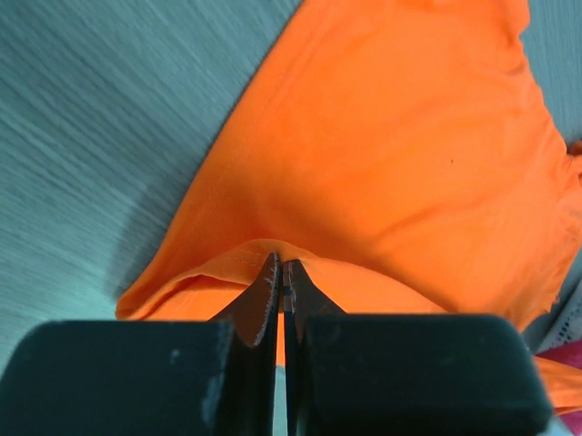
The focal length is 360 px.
(1) What's the depth to point (x=303, y=278)? Roughly is fine.
Solution: Depth: 11 centimetres.
(2) What's the depth to the shirt at (x=400, y=136)? Roughly is fine.
Solution: Estimated at 25 centimetres.
(3) distance from camera to point (x=16, y=416)? Roughly is fine.
Solution: Close to 3 centimetres.
(4) For this image, determine the depth of point (x=186, y=141). Roughly is fine.
Solution: Around 17 centimetres.
(5) how far is point (x=303, y=278) from the shirt at (x=400, y=136) in real life
Roughly is fine.
Solution: approx 18 centimetres
(6) farther from camera: point (x=411, y=188) than point (x=308, y=59)?
Solution: Yes
